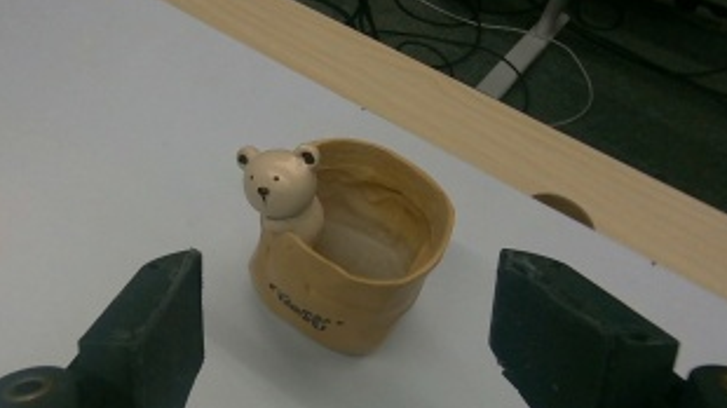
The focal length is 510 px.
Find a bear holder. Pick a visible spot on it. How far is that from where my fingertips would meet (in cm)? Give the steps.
Where the fingertips would meet: pixel (341, 284), depth ~ 11.2 cm
Bear holder: pixel (355, 209), depth ~ 24.7 cm
Forward = object depth - fingertip depth = 24.7 - 11.2 = 13.5 cm
Right of the fingertips ~ 1.7 cm
Down from the fingertips ~ -2.8 cm
Distance = sqrt(forward**2 + right**2 + down**2) = sqrt(13.5**2 + 1.7**2 + (-2.8)**2) = 13.9 cm
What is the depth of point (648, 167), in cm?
121.3
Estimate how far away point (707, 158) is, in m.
1.238
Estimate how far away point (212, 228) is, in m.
0.290
